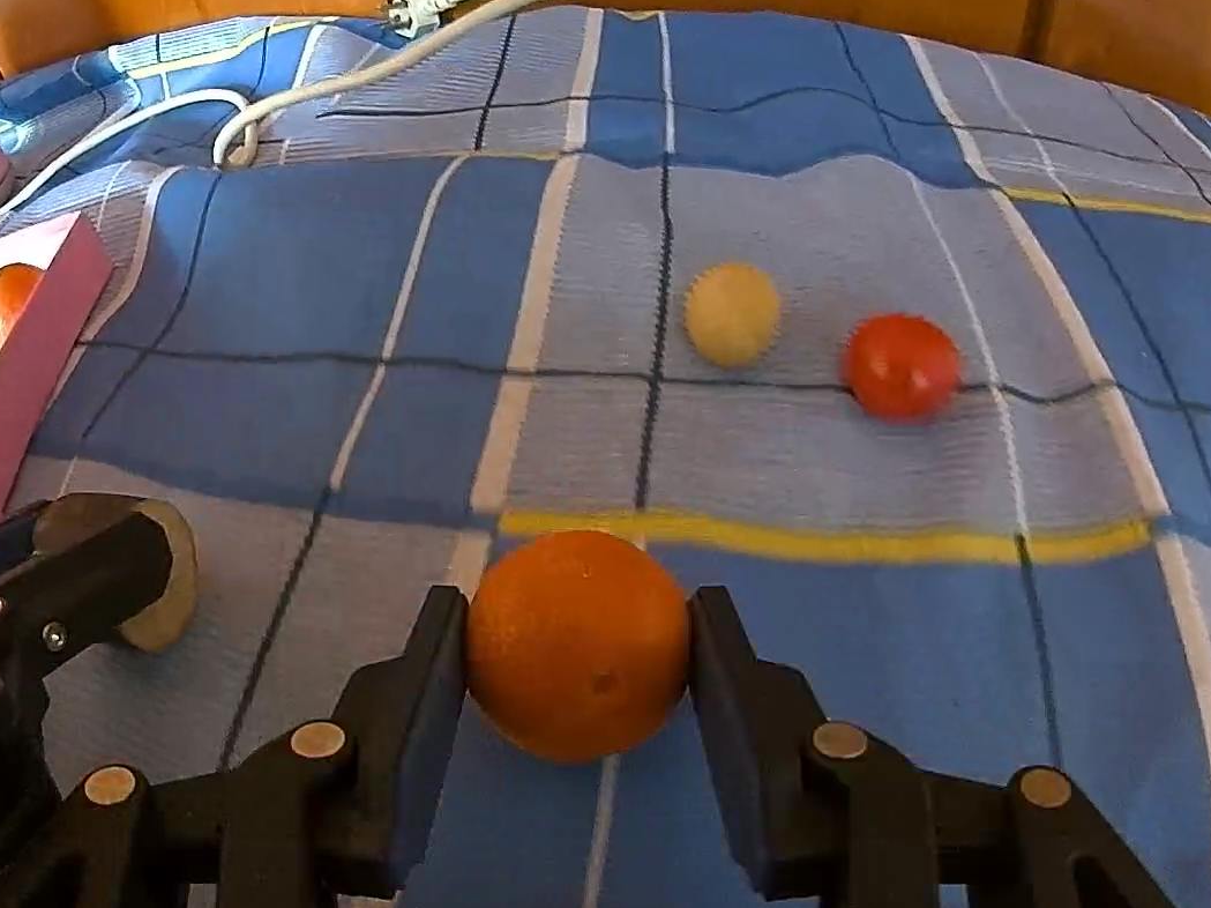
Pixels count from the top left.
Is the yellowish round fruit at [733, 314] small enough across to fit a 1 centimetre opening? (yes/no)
No.
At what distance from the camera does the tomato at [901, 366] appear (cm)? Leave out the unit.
16.0
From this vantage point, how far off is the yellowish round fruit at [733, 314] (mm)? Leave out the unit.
178
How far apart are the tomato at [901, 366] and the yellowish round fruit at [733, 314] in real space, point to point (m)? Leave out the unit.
0.045
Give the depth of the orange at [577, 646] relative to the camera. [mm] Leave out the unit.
101
